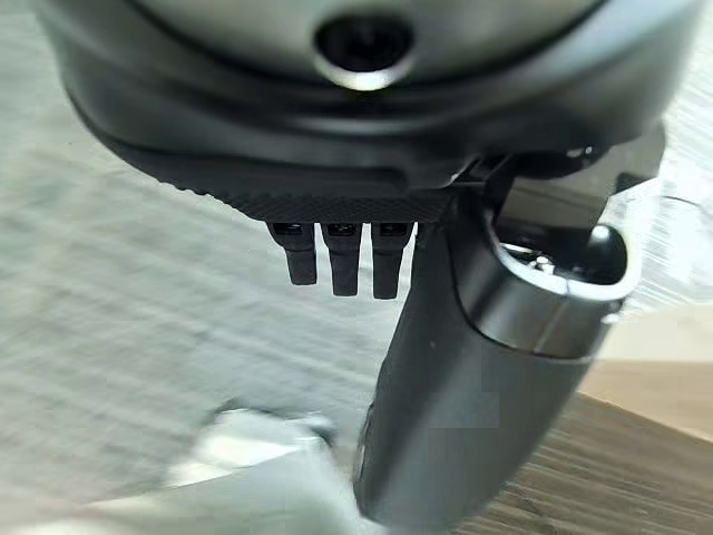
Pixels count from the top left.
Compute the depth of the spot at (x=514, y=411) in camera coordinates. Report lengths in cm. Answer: about 6.1cm
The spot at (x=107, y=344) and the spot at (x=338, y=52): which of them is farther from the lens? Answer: the spot at (x=107, y=344)
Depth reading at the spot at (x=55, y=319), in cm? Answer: about 56.5cm
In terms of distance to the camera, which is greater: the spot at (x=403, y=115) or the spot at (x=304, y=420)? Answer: the spot at (x=304, y=420)
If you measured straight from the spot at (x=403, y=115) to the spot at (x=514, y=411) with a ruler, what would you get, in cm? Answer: about 5.3cm
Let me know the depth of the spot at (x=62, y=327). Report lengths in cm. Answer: about 56.6cm
